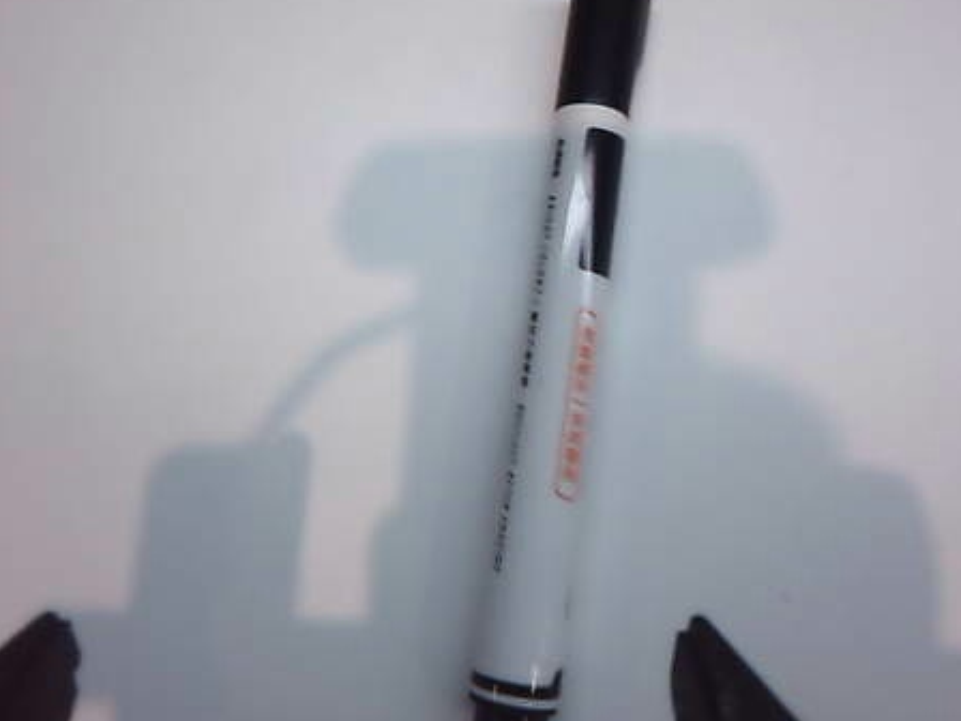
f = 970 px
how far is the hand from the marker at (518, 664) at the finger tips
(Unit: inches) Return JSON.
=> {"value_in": 3.3}
